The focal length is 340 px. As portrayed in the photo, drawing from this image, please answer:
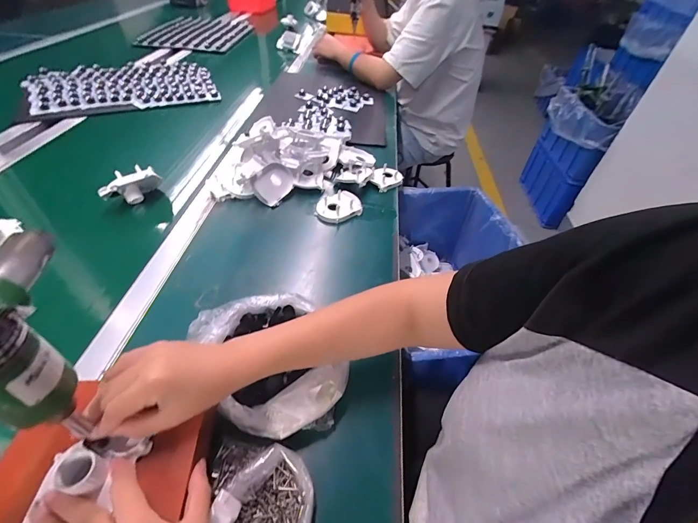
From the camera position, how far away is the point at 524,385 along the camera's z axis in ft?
0.82

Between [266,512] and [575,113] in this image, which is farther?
[575,113]

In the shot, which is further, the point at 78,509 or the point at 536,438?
the point at 78,509

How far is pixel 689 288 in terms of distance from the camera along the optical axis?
18.1 centimetres

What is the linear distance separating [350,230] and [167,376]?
16.42 inches

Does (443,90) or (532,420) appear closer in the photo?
(532,420)

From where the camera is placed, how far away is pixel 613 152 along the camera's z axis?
4.108ft

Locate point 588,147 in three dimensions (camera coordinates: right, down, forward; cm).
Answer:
(98.1, -46.7, 138.8)

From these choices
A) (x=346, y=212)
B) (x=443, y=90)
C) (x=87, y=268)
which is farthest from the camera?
(x=443, y=90)

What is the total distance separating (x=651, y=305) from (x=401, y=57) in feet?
3.42

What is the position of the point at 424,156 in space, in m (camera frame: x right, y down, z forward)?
(0.290, -0.403, 1.297)

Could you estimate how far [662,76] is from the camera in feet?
3.32

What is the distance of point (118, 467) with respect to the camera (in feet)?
0.87

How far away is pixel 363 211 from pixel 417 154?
74.4 centimetres

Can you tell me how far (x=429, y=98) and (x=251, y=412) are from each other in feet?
3.70

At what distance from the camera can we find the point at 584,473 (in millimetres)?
203

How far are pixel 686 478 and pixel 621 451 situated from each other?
29 mm

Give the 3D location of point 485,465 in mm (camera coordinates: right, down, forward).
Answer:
(103, 154, 254)

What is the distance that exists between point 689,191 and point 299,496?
1.70 m

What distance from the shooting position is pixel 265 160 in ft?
2.22

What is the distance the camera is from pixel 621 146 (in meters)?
1.23

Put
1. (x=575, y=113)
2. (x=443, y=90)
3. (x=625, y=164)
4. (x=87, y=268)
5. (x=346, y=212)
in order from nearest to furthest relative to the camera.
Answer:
(x=346, y=212) → (x=87, y=268) → (x=443, y=90) → (x=625, y=164) → (x=575, y=113)

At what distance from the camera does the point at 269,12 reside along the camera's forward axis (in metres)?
1.70
